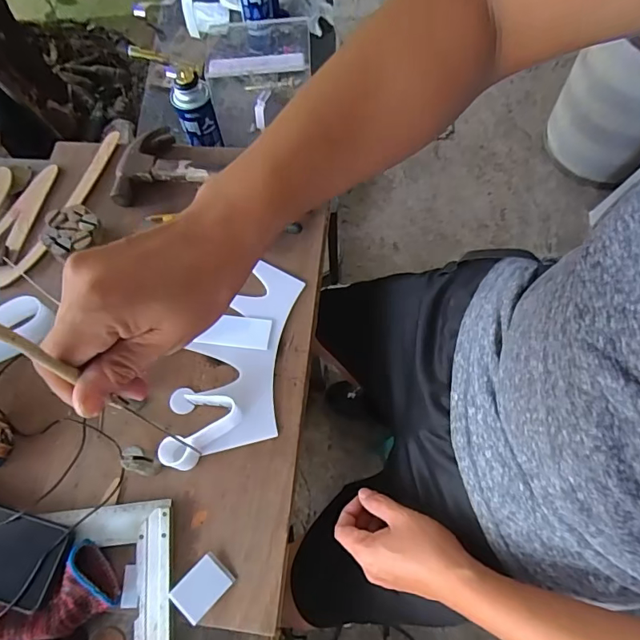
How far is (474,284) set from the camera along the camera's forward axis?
1.720 feet

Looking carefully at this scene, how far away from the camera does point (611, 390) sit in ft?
0.93

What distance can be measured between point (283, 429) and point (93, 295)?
12.55 inches

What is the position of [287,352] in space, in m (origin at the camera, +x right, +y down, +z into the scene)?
(-0.038, 0.040, 0.551)

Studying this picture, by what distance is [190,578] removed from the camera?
441mm

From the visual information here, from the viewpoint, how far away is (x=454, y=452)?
1.451 feet

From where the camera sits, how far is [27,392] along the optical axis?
547mm

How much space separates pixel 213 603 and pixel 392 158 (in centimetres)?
43.2

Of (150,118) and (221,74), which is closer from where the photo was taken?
(221,74)

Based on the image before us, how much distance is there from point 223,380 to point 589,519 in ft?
1.25

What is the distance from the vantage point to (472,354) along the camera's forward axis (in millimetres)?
462

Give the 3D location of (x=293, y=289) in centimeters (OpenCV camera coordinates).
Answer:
(-3.3, -3.7, 58.2)

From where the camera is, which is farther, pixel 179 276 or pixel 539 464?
pixel 539 464

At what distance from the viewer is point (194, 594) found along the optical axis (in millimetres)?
436

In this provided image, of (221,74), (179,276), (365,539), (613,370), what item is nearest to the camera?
(179,276)

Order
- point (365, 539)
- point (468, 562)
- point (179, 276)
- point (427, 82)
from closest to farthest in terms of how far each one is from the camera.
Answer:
point (179, 276) → point (427, 82) → point (468, 562) → point (365, 539)

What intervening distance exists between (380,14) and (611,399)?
27.4cm

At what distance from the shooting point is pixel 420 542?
16.14 inches

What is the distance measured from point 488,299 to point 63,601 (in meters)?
0.52

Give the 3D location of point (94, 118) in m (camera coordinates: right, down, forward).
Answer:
(-0.736, -0.653, 1.545)

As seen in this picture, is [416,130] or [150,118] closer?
[416,130]

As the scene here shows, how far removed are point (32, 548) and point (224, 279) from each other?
38.5 cm

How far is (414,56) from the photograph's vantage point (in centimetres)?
31.6
